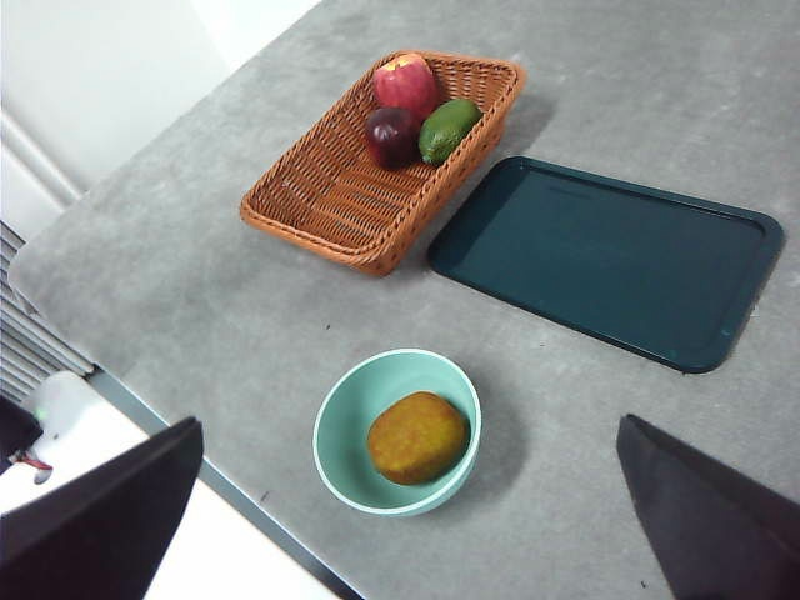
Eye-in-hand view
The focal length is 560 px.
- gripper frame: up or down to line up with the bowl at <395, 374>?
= down
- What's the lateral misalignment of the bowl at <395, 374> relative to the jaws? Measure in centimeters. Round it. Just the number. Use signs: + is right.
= -1
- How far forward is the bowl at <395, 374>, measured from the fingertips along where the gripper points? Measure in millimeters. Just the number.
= 279
